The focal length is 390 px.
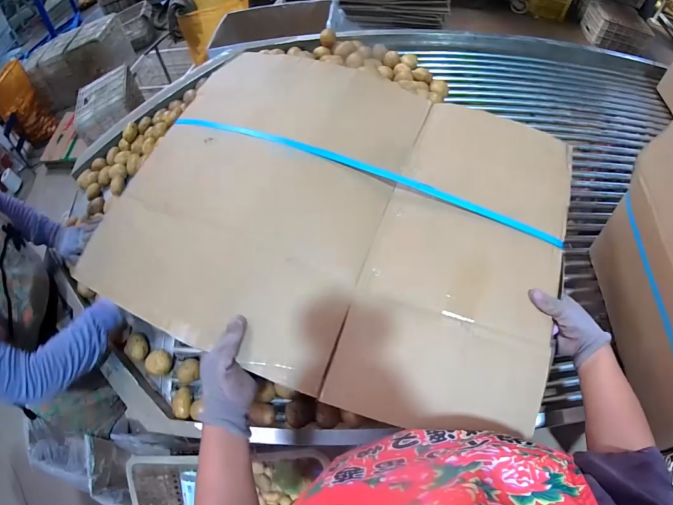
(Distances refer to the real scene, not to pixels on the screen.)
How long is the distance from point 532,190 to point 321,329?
378 mm

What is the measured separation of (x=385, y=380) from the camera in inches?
16.96

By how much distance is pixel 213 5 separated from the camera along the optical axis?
1.53m

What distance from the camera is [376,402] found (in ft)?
1.39

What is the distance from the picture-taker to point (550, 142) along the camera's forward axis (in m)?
0.58

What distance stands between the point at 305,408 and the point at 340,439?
0.08m

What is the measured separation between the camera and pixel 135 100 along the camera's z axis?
1576 mm

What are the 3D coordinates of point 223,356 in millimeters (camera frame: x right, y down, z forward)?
(-131, 113, 411)

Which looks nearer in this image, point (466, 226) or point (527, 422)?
point (527, 422)

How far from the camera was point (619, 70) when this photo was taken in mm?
831

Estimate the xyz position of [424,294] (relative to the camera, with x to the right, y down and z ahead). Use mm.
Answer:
(108, 52, 467)

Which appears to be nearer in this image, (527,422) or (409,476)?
(409,476)

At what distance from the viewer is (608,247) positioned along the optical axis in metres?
0.53

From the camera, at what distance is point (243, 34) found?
1.10 m

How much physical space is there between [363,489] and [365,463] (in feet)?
0.20

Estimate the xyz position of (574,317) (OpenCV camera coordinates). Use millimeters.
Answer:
(305, 84, 424)

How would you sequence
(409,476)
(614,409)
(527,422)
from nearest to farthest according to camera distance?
(409,476), (614,409), (527,422)

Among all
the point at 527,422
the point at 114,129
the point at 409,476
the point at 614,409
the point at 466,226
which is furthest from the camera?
the point at 114,129

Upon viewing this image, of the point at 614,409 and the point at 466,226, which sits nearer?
the point at 614,409

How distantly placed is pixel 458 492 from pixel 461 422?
8.19 inches

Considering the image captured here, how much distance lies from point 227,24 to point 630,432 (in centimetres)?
145.1

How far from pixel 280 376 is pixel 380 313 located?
143 millimetres

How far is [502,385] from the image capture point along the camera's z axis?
16.38 inches
